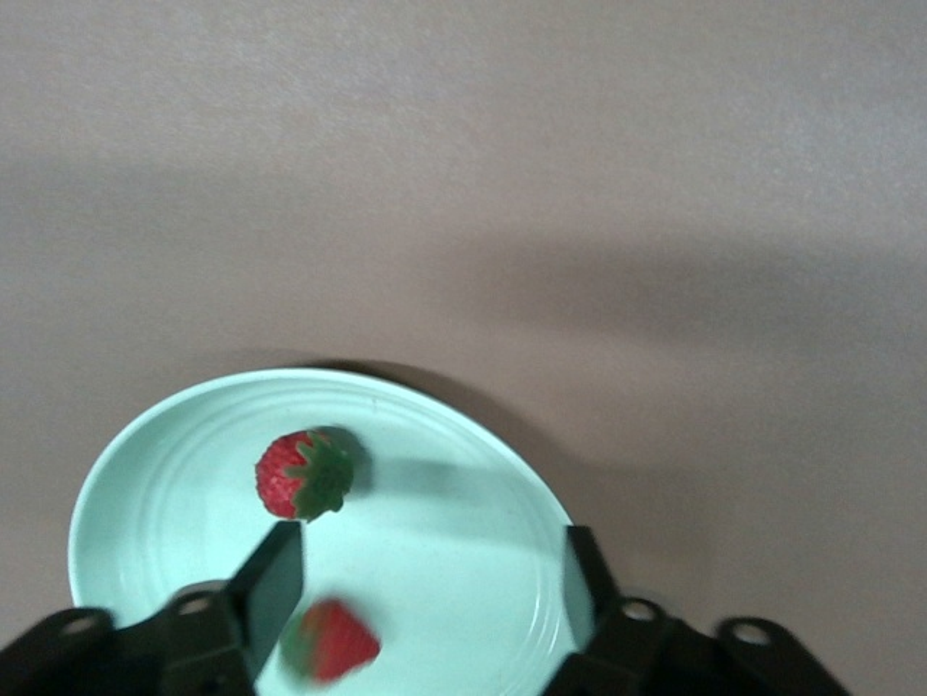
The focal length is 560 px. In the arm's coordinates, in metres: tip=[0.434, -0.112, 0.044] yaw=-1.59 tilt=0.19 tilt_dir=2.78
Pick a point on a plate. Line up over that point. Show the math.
Plate: at (442, 547)
Going straight down, the gripper lands at: (448, 489)
Offset right in the image ≈ -0.003 m
Offset up in the image ≈ -0.026 m
Image right, in the arm's axes = (cos(yaw), sin(yaw)) = (cos(-1.59), sin(-1.59)) = (-0.019, -1.000)
Image up, in the arm's axes = (-sin(yaw), cos(yaw)) = (1.000, -0.019)
Move = offset right × image right + offset up × image up = -0.003 × (-0.019, -1.000) + (-0.026) × (1.000, -0.019) = (-0.026, 0.003) m
Target = tip + move = (0.434, -0.112) + (-0.026, 0.003) = (0.408, -0.109) m
Distance to move = √((-0.026)² + 0.003²) = 0.026 m
Already lined up (within 0.02 m)? 0.026 ≥ 0.02, so no
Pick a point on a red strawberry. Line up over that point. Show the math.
Red strawberry: at (342, 644)
Going straight down, the gripper lands at: (448, 489)
Offset right in the image ≈ -0.045 m
Offset up in the image ≈ -0.070 m
Image right, in the arm's axes = (cos(yaw), sin(yaw)) = (cos(-1.59), sin(-1.59)) = (-0.019, -1.000)
Image up, in the arm's axes = (-sin(yaw), cos(yaw)) = (1.000, -0.019)
Move = offset right × image right + offset up × image up = -0.045 × (-0.019, -1.000) + (-0.070) × (1.000, -0.019) = (-0.069, 0.046) m
Target = tip + move = (0.434, -0.112) + (-0.069, 0.046) = (0.365, -0.066) m
Distance to move = √((-0.069)² + 0.046²) = 0.083 m
Already lined up (within 0.02 m)? 0.083 ≥ 0.02, so no
